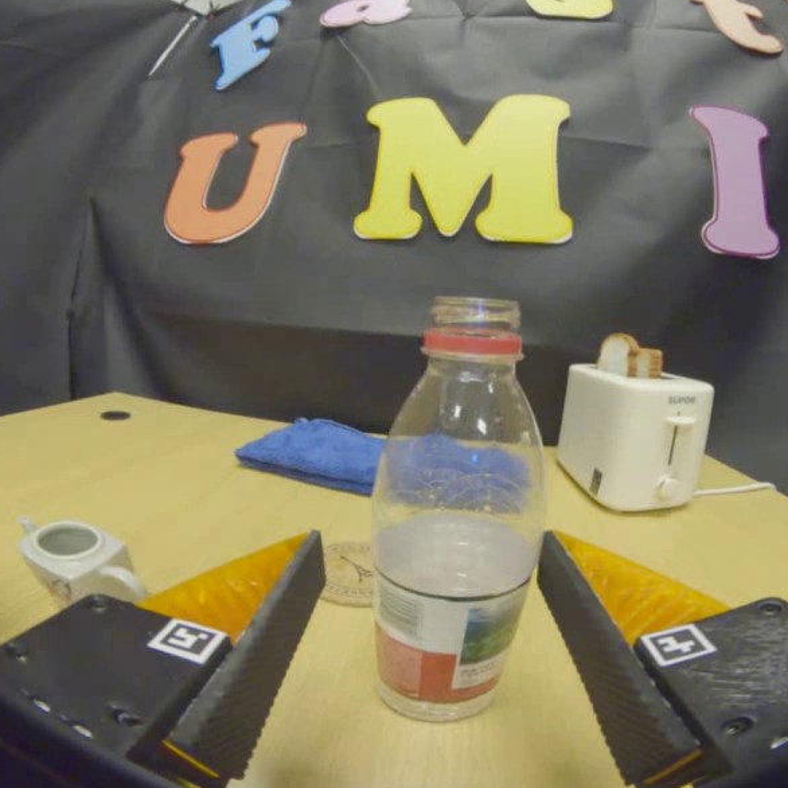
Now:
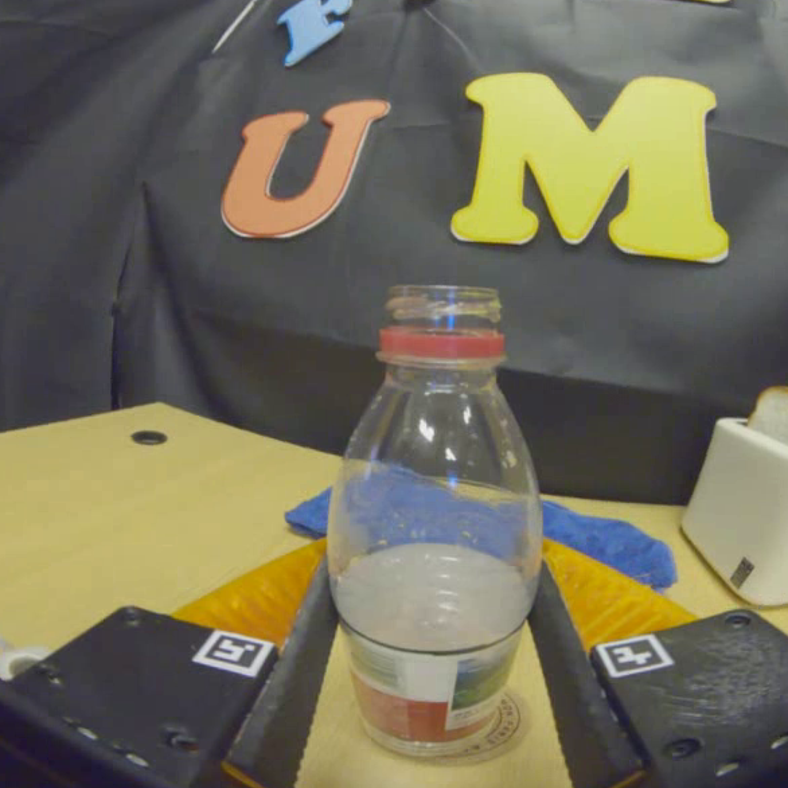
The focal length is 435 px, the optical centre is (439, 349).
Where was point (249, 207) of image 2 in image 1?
[188, 217]
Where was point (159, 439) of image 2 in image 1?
[124, 416]
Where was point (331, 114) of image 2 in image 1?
[257, 136]
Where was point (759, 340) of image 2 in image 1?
[603, 302]
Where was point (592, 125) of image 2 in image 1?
[464, 140]
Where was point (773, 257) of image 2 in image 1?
[612, 235]
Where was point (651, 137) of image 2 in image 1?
[511, 147]
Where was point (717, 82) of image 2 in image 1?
[576, 94]
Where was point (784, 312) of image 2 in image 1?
[624, 278]
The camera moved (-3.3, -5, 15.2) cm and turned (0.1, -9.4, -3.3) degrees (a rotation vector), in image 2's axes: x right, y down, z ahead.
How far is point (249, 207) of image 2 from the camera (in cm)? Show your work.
In image 1: (188, 217)
Lens distortion: too large to triangulate
Depth by eye ≈ 73.4 cm
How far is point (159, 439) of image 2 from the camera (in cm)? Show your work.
In image 1: (124, 416)
Lens distortion: too large to triangulate
Depth by eye ≈ 54.7 cm
